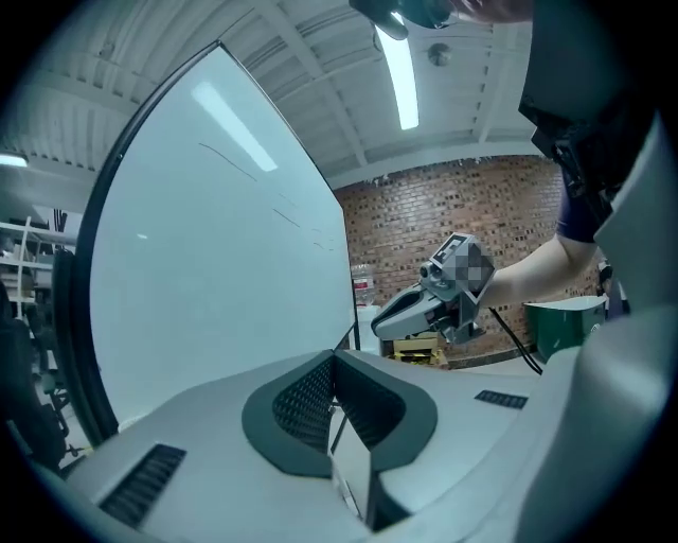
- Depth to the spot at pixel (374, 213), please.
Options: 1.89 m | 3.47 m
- 1.89 m
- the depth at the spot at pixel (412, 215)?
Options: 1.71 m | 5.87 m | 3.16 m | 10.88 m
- 1.71 m
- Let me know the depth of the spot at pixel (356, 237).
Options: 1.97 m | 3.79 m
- 1.97 m
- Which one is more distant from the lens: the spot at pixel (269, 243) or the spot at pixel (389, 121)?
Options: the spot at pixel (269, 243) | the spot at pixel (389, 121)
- the spot at pixel (389, 121)
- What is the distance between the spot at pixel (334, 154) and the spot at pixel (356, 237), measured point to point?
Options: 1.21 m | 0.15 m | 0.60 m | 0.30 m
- 1.21 m
